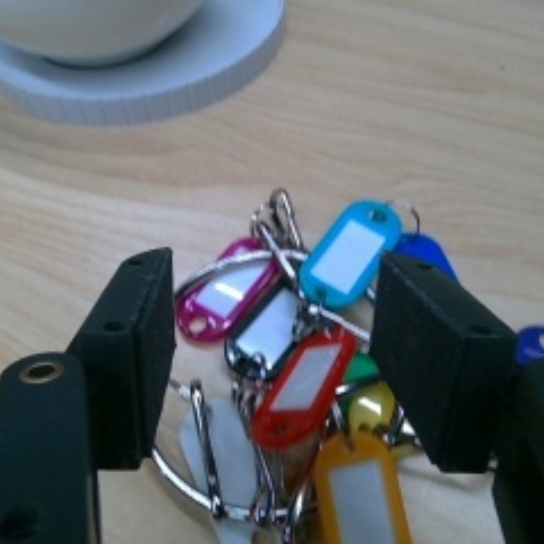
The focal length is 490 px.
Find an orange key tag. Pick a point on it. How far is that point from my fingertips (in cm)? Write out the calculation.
Where the fingertips would meet: pixel (273, 309), depth ≈ 11.2 cm
Orange key tag: pixel (354, 470), depth ≈ 12.9 cm
Forward = object depth - fingertip depth = 12.9 - 11.2 = 1.7 cm
Right of the fingertips ≈ 2.3 cm
Down from the fingertips ≈ 4.4 cm
Distance = √(forward² + right² + down²) = √(1.7² + 2.3² + 4.4²) = 5.2 cm
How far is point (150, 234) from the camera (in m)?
0.20
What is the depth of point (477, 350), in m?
0.07
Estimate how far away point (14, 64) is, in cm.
24.2
